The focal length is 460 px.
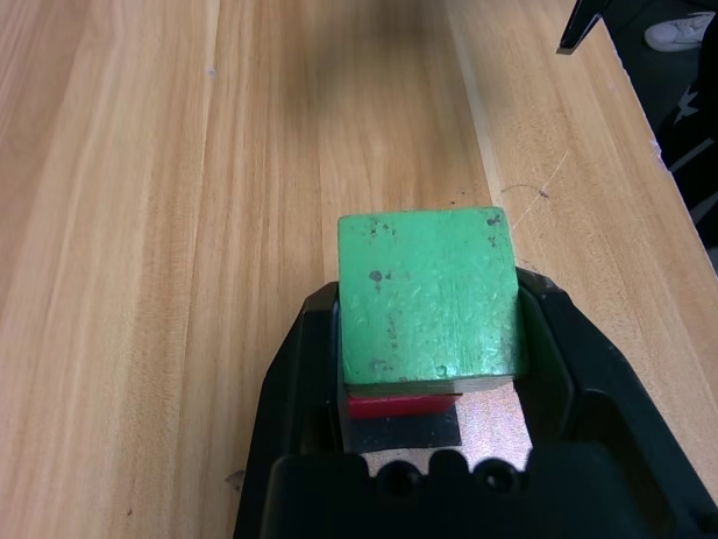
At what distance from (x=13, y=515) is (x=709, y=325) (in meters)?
0.281

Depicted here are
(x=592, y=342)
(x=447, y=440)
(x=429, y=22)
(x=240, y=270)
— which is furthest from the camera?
(x=429, y=22)

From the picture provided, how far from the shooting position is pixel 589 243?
20.8 cm

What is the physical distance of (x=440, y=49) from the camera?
0.859 feet

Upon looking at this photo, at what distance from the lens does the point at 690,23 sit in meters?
1.236

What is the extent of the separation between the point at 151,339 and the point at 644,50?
1540 mm

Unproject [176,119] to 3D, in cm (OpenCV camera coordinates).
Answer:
(-9.7, -7.9, 24.2)

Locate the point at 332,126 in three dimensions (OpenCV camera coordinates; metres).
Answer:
(-0.014, -0.075, 0.239)

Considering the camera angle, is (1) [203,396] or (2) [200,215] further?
(2) [200,215]

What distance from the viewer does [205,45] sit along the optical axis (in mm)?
265

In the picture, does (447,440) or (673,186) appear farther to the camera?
(673,186)

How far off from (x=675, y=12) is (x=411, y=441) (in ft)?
5.507

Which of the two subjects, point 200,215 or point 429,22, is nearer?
point 200,215

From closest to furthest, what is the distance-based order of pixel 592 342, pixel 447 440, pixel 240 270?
pixel 592 342, pixel 447 440, pixel 240 270

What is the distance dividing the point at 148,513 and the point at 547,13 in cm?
32.6

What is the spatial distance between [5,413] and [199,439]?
3.09 inches

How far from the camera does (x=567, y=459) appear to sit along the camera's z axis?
0.198 ft

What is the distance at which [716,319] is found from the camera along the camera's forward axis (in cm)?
19.1

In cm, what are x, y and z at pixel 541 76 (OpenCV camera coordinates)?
(10.1, -10.7, 25.2)

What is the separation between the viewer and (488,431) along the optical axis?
6.86 inches

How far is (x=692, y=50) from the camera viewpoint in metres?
1.261

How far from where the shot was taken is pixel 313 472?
6.2cm

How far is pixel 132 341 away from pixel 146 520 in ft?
0.226
